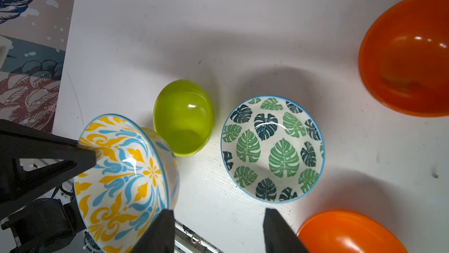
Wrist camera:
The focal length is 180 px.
### what's the side-to-side gap from the fingers to the leaf-print bowl at pixel <272, 147>
Measure in mm.
right by 76

### where's the orange bowl at pixel <419, 53> from the tool tip, lateral vertical and depth
Measure in mm.
right by 232, up by 52 and forward by 157

### What advance is still needed to bring the fingertips level with the leaf-print bowl at pixel <272, 147> in mm? Number only.
149

